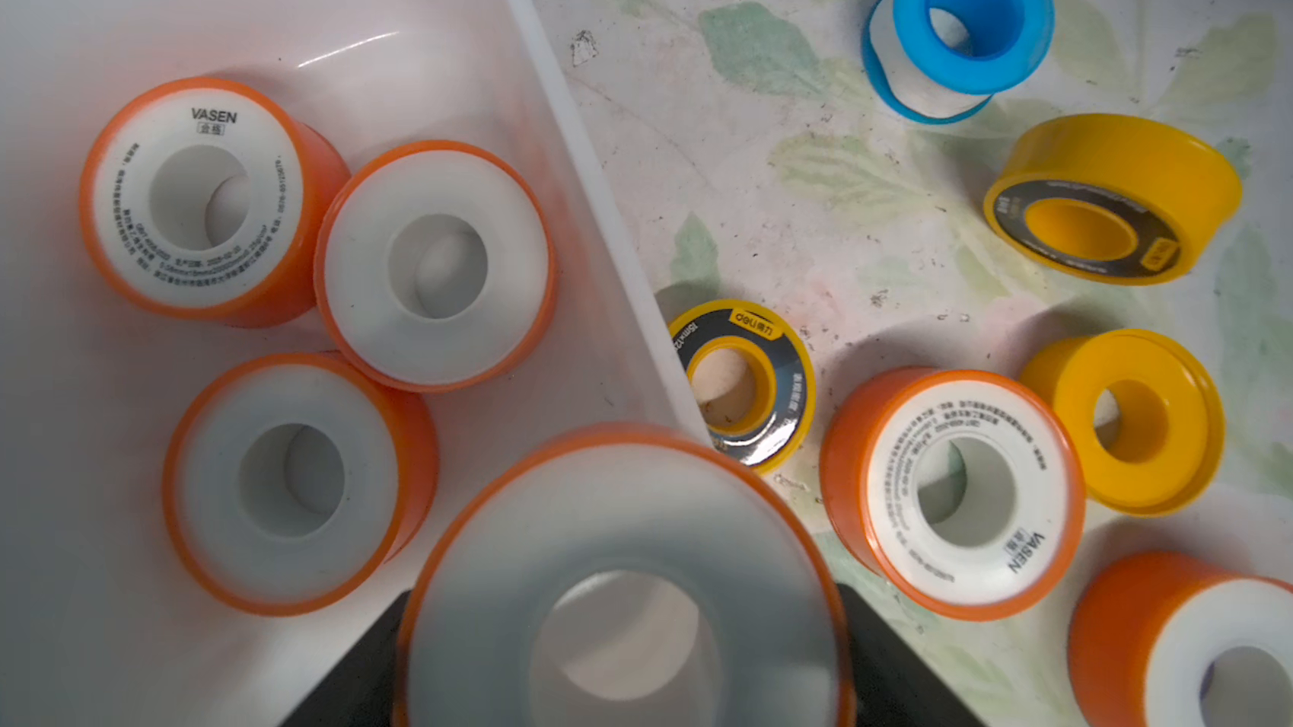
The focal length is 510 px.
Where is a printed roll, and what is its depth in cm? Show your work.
Pixel: (200, 135)
Edge pixels: (84, 167), (317, 230)
Span in the image = √((317 - 84)² + (230 - 167)²) = 241 px
Actual span ≈ 7.0 cm
Distance = focal length × actual span / span in the image = 510 × 7.0 / 241 = 14.8 cm
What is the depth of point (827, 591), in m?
0.08
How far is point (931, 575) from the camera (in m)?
0.16
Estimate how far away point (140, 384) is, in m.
0.17
